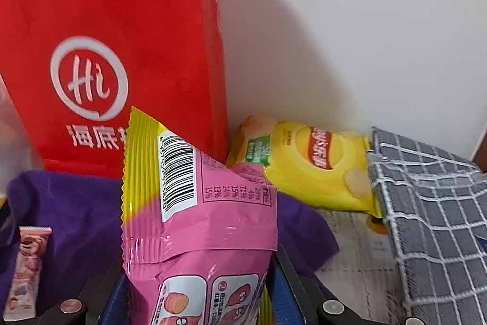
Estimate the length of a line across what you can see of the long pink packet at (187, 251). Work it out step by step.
Actual size ≈ 5.2 cm
Edge pixels: (123, 249), (271, 254)
Apparent size = √((271 - 123)² + (254 - 249)²) = 148 px
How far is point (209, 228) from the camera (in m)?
0.092
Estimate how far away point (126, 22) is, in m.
0.189
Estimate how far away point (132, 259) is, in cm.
9.4
